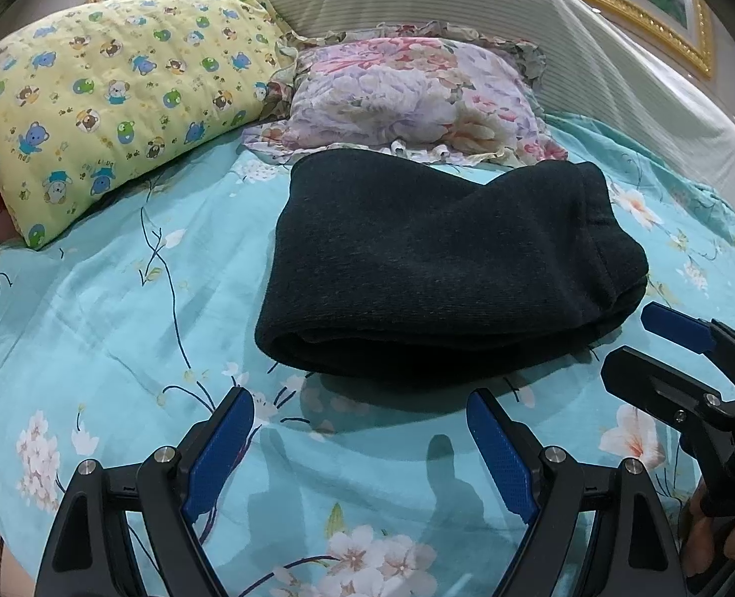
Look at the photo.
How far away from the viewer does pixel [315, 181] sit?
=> approximately 0.159 m
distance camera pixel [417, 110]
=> approximately 0.340 m
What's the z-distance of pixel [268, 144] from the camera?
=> approximately 0.357 m
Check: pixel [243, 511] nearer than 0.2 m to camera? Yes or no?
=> yes
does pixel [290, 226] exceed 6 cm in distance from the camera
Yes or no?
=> yes
